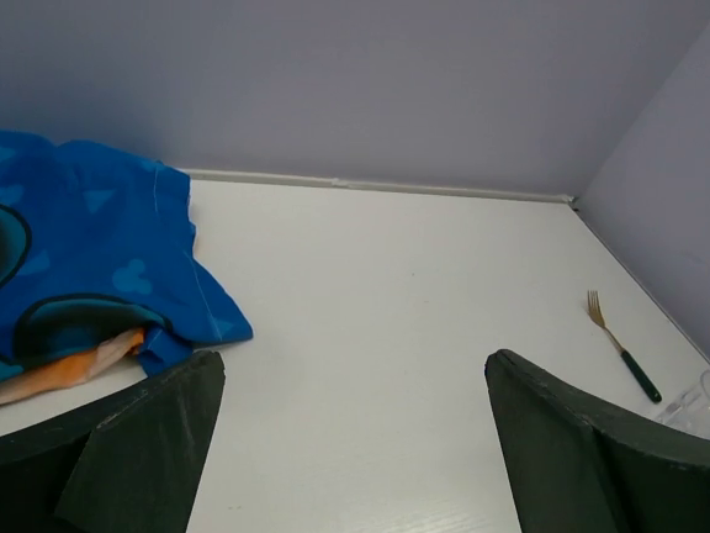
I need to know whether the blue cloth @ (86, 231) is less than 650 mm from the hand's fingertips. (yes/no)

yes

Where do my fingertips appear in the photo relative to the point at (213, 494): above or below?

above

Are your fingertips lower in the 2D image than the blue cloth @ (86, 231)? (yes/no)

yes

